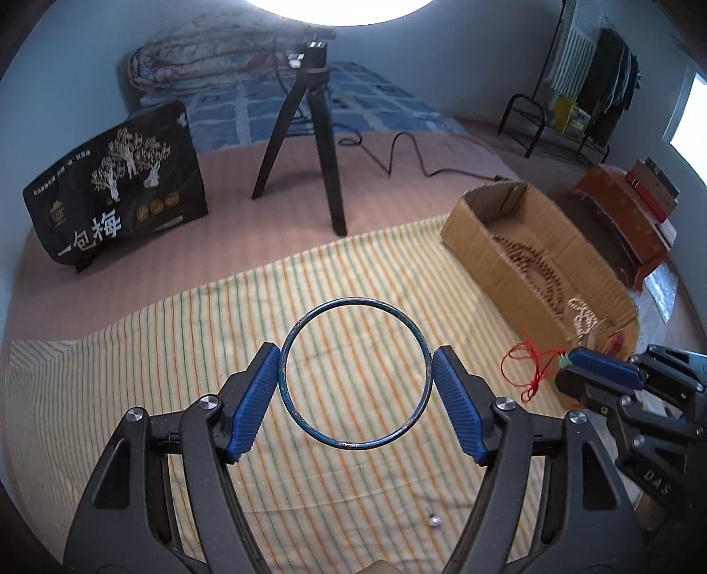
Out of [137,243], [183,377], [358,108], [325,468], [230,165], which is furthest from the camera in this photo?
[358,108]

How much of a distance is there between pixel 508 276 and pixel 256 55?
1.009m

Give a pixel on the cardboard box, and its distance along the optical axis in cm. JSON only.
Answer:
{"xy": [485, 247], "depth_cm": 23.0}

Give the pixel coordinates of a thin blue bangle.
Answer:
[308,324]

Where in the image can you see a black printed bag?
(119, 186)

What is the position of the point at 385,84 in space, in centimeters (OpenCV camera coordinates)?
(11.5, -71.8, 82.0)

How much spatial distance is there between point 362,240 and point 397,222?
0.061 metres

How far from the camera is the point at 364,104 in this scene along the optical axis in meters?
0.617

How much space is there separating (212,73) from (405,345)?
3.339ft

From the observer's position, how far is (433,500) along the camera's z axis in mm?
147

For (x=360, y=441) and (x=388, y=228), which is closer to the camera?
(x=360, y=441)

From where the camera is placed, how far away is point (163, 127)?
0.196 m

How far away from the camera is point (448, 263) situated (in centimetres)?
28.4

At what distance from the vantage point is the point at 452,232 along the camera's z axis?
0.276 m

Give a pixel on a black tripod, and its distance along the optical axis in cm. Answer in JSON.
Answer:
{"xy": [326, 145], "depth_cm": 24.4}

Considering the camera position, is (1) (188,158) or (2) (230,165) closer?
(1) (188,158)

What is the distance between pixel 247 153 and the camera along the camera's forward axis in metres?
0.382

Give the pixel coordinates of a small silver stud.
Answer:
(434, 521)

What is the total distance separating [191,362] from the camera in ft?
0.619

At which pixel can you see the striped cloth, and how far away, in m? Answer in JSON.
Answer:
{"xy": [176, 353], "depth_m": 0.190}

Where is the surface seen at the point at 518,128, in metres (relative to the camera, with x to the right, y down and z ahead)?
(1.387, -1.267, 1.725)

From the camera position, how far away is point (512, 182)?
0.297 meters

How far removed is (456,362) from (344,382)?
0.395 feet
